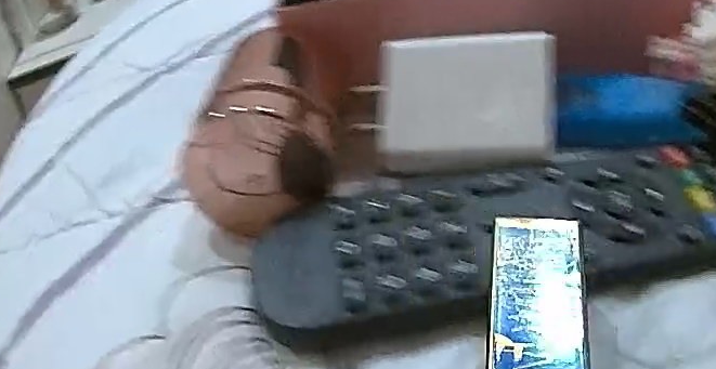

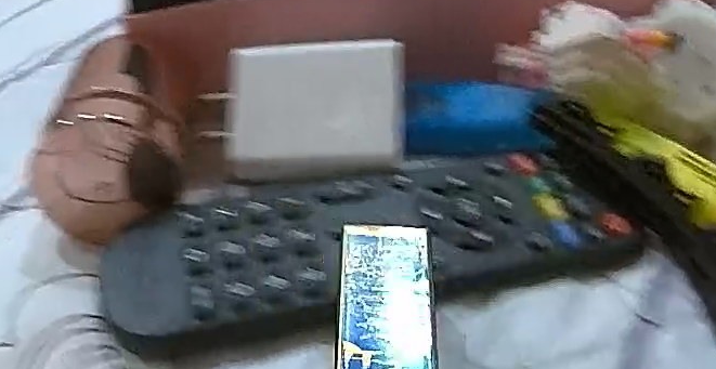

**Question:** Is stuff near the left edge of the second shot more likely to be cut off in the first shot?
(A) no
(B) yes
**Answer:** (A) no

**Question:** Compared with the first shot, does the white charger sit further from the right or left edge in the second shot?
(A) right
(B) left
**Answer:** (A) right

